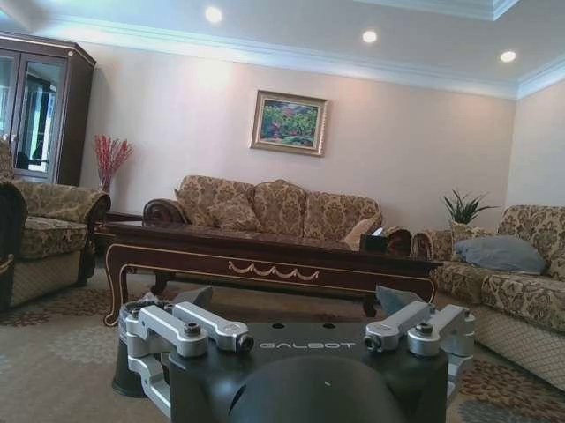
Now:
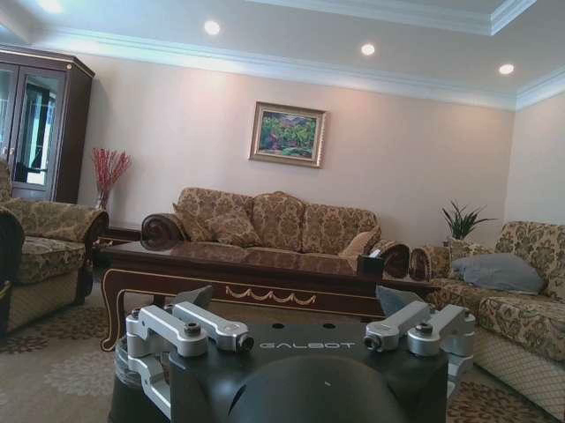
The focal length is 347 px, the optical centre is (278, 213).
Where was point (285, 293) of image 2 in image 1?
[288, 268]
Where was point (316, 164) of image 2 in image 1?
[317, 152]
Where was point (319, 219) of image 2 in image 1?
[320, 207]
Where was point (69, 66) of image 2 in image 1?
[70, 53]
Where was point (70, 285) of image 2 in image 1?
[72, 266]
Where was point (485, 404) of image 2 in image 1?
[488, 378]
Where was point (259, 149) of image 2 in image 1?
[261, 137]
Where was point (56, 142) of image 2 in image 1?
[58, 128]
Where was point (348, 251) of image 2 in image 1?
[349, 238]
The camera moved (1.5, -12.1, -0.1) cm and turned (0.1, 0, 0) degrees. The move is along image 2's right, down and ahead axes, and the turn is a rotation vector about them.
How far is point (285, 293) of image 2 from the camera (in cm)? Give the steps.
Match in image 1: (288, 268)
Lens distortion: small
With the camera's turn undone = (288, 268) rotated by (-0.1, 0, 0) degrees = (288, 269)
Shift in y = 269 - 293 = -24 px
Pixels from centre = 269 - 213 = 56 px
Depth = (focal length · move down - pixels from centre · move ahead) / shift = (347 · (-12.1) - 56 · (-0.1)) / (-24) = (-4198.7 - (-5.6)) / (-24) = -4193.1 / (-24) = 174.7 cm
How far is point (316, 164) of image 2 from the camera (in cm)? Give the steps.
Match in image 1: (317, 152)
Lens distortion: small
With the camera's turn undone = (317, 152) rotated by (-0.1, 0, 0) degrees = (317, 153)
Shift in y = 153 - 164 = -11 px
Pixels from centre = 153 - 213 = -60 px
Depth = (focal length · move down - pixels from centre · move ahead) / shift = (347 · (-12.1) - (-60) · (-0.1)) / (-11) = (-4198.7 - 6) / (-11) = -4204.7 / (-11) = 382.2 cm
